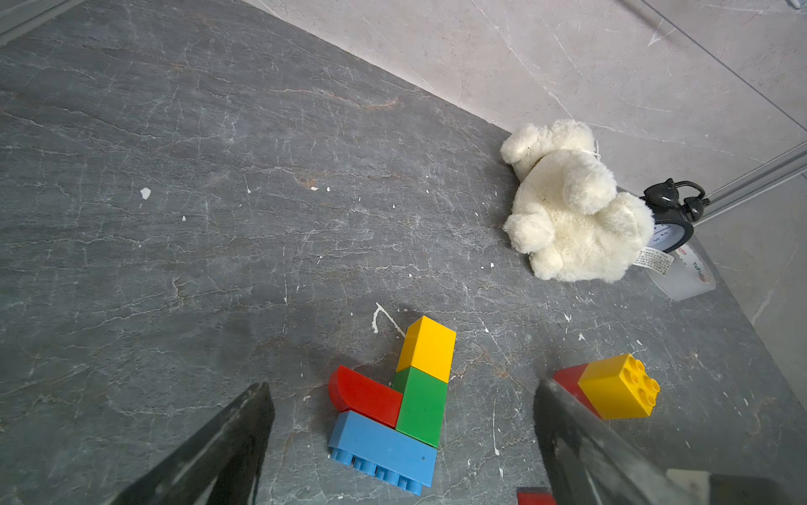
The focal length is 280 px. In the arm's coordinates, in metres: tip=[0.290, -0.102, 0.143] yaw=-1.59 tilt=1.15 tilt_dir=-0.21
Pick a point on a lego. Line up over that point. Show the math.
Lego: pixel (371, 447)
Spot straight below the gripper: (334, 430)
Error right in the image ≈ 0.021 m
Error up in the image ≈ -0.009 m
Image right, in the arm's axes = (cos(yaw), sin(yaw)) = (cos(-1.59), sin(-1.59)) = (-0.019, -1.000)
Image up, in the arm's axes = (-sin(yaw), cos(yaw)) = (1.000, -0.019)
Move = error right × image right + error up × image up = 0.021 × (-0.019, -1.000) + (-0.009) × (1.000, -0.019) = (-0.009, -0.021) m
Target = tip + move = (0.290, -0.102) + (-0.009, -0.021) = (0.281, -0.123) m
Distance to move = √((-0.009)² + (-0.021)²) = 0.023 m
Lined up already (within 0.02 m)? 0.023 ≥ 0.02, so no
